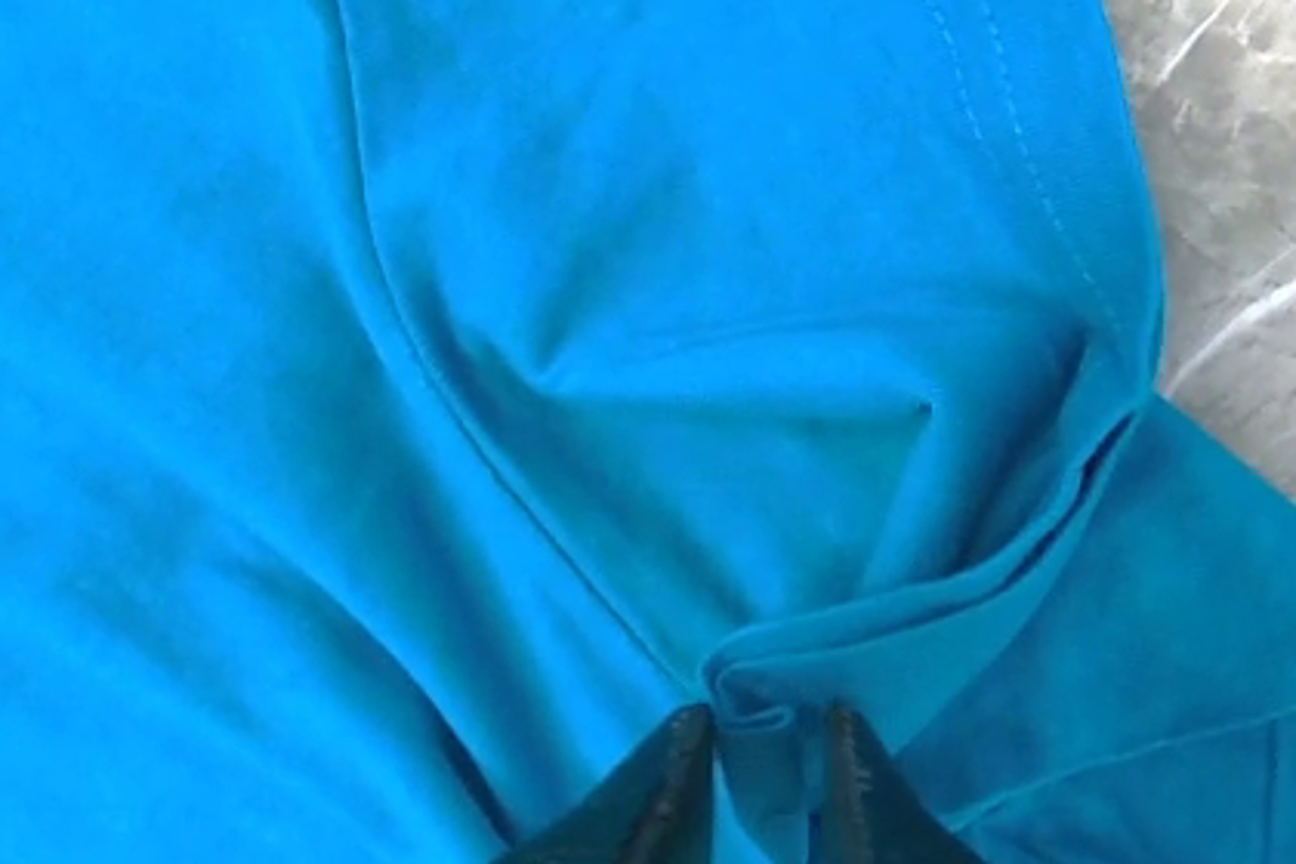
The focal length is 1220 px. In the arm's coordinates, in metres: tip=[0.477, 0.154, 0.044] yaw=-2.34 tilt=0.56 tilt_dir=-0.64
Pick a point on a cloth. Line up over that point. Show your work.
Cloth: pixel (424, 316)
Going straight down, the gripper lands at: (772, 710)
Gap right in the image ≈ -0.047 m
Gap up in the image ≈ 0.048 m
Image right, in the arm's axes = (cos(yaw), sin(yaw)) = (cos(-2.34), sin(-2.34)) = (-0.696, -0.718)
Image up, in the arm's axes = (-sin(yaw), cos(yaw)) = (0.718, -0.696)
Move = gap right * image right + gap up * image up = -0.047 * (-0.696, -0.718) + 0.048 * (0.718, -0.696) = (0.067, 0.000) m
Goal = tip + move = (0.477, 0.154) + (0.067, 0.000) = (0.544, 0.154) m
Distance to move = sqrt(0.067^2 + 0.000^2) = 0.067 m
Already lined up (within 0.02 m)? 0.067 >= 0.02, so no
